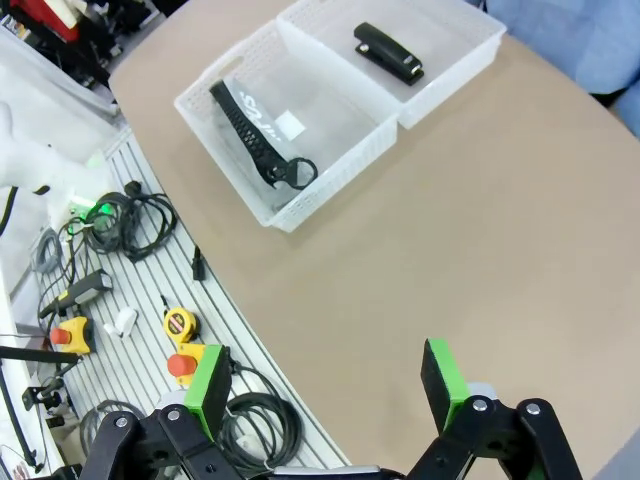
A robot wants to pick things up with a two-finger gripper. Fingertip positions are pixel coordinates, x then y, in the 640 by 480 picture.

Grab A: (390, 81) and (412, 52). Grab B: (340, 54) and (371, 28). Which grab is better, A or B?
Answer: A

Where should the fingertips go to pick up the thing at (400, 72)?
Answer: [[358, 59], [414, 51]]

